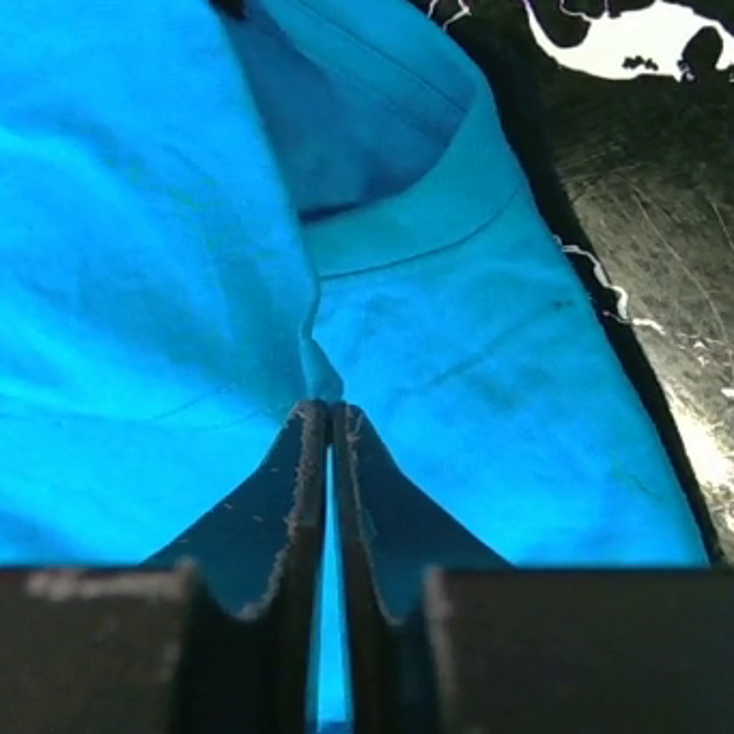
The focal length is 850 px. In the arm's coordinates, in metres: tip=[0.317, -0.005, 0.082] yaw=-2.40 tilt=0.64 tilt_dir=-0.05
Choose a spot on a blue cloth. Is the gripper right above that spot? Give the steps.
Blue cloth: pixel (67, 220)
Where the gripper would land: (455, 295)
Gap right in the image ≈ -0.114 m
Gap up in the image ≈ 0.006 m
Image right, in the arm's axes = (cos(yaw), sin(yaw)) = (cos(-2.40), sin(-2.40)) = (-0.737, -0.675)
Image up, in the arm's axes = (-sin(yaw), cos(yaw)) = (0.675, -0.737)
Move = gap right × image right + gap up × image up = -0.114 × (-0.737, -0.675) + 0.006 × (0.675, -0.737) = (0.088, 0.073) m
New position = tip + move = (0.317, -0.005) + (0.088, 0.073) = (0.405, 0.068) m
Length of the move = √(0.088² + 0.073²) = 0.114 m
Lined up (within 0.02 m)? 0.114 ≥ 0.02, so no
